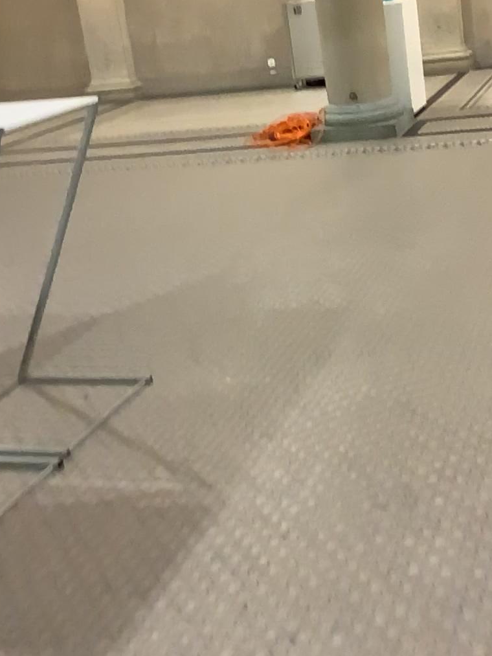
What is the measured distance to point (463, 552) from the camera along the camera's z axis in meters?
2.61

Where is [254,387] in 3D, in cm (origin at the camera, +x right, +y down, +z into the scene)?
(3, 21, 377)

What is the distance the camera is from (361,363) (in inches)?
151

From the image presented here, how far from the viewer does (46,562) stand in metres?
2.88

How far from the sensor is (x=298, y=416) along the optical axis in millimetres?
3479

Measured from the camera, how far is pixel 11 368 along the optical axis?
14.2 feet

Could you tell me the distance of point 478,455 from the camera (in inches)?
120

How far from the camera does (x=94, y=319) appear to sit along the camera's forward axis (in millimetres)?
4729

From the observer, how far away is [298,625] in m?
2.46

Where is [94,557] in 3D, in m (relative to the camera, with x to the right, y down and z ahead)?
(-0.40, 0.60, 2.87)

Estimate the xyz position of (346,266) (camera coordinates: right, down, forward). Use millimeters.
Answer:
(475, -289, 4871)

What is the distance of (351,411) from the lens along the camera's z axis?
345 cm
